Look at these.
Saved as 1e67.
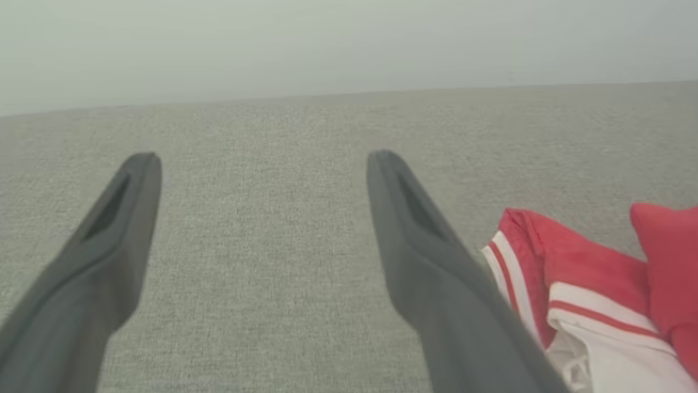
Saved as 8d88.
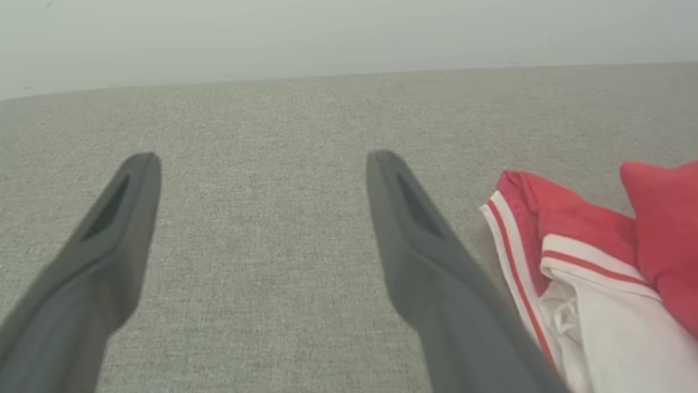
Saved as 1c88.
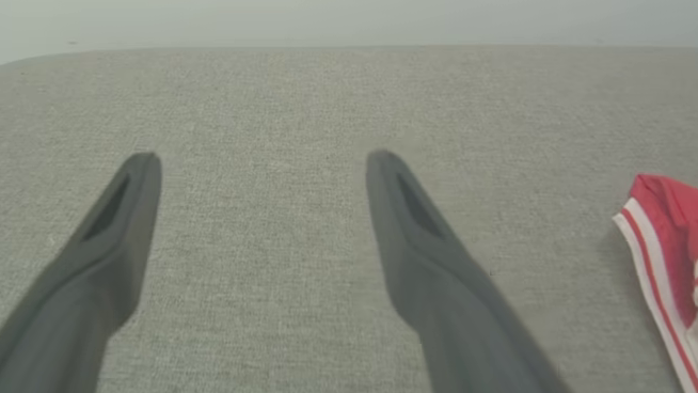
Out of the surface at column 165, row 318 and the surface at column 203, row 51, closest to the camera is the surface at column 165, row 318.
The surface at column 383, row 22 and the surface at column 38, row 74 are 15 in apart.
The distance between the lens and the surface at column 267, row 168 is 12 in.
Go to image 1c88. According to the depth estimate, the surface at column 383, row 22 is 24 in from the camera.
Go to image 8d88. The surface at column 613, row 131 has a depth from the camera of 15 in.
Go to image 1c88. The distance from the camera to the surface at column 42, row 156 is 12 in.
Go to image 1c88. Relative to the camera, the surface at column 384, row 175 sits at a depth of 4 in.
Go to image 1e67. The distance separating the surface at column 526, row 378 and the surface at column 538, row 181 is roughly 12 in.
